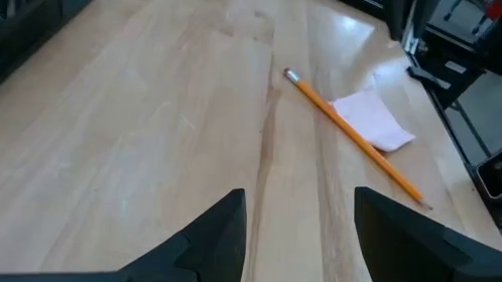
Q1. Q: how far are the fingertips from the orange pencil at column 288, row 73, in metres?
A1. 0.240

